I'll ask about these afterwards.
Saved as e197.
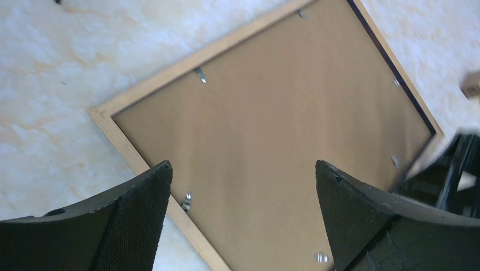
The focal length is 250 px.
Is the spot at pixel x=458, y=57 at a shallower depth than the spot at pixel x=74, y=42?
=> Nope.
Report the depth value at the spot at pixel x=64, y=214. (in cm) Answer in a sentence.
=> In this image, the depth of the spot at pixel x=64, y=214 is roughly 7.0cm.
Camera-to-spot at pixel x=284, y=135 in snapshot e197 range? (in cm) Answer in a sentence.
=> Relative to the camera, the spot at pixel x=284, y=135 in snapshot e197 sits at a depth of 33.1cm.
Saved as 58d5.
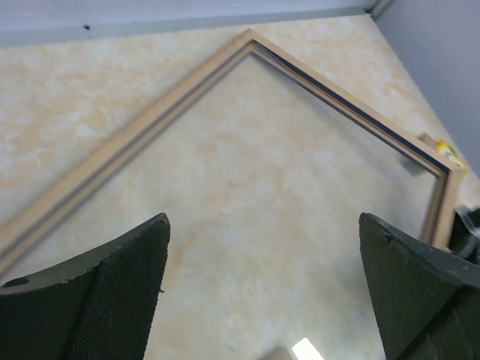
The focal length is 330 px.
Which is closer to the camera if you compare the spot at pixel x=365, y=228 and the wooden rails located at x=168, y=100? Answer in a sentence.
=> When the spot at pixel x=365, y=228 and the wooden rails located at x=168, y=100 are compared by distance to the camera, the closer is the spot at pixel x=365, y=228.
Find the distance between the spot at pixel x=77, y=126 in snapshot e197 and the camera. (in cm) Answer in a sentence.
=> The distance between the lens and the spot at pixel x=77, y=126 in snapshot e197 is 24.6cm.
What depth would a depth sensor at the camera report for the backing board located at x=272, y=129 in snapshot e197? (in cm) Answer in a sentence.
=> Relative to the camera, the backing board located at x=272, y=129 in snapshot e197 sits at a depth of 32.6cm.
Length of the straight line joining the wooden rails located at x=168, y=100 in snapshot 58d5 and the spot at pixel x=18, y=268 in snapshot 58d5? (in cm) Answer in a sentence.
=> The distance separating the wooden rails located at x=168, y=100 in snapshot 58d5 and the spot at pixel x=18, y=268 in snapshot 58d5 is roughly 20.7cm.
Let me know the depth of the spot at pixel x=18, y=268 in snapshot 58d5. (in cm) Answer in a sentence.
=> The spot at pixel x=18, y=268 in snapshot 58d5 is at a depth of 25.6cm.
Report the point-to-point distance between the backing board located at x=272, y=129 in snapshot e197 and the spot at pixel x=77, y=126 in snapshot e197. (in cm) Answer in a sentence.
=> The distance separating the backing board located at x=272, y=129 in snapshot e197 and the spot at pixel x=77, y=126 in snapshot e197 is roughly 22.2cm.
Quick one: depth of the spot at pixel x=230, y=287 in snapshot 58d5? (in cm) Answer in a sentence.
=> The spot at pixel x=230, y=287 in snapshot 58d5 has a depth from the camera of 30.8cm.
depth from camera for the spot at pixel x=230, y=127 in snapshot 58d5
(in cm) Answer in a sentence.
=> From the look of it, the spot at pixel x=230, y=127 in snapshot 58d5 is 37.9cm from the camera.
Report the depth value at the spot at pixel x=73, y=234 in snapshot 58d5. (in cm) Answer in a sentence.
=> The depth at the spot at pixel x=73, y=234 in snapshot 58d5 is 27.8cm.
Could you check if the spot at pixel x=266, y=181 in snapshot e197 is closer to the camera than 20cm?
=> Nope.
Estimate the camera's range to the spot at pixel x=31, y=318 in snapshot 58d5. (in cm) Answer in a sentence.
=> Looking through the camera, the spot at pixel x=31, y=318 in snapshot 58d5 is about 6.3cm away.
